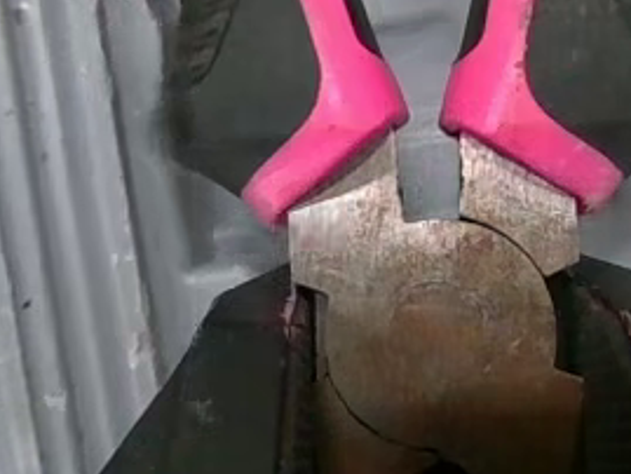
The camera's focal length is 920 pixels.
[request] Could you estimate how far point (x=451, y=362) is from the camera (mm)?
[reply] 82
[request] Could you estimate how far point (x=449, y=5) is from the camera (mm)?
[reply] 118
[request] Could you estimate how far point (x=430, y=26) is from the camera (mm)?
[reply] 118
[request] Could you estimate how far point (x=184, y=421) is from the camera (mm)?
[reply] 69
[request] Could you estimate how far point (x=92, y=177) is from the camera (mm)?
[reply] 116
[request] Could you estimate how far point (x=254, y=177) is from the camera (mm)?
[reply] 84
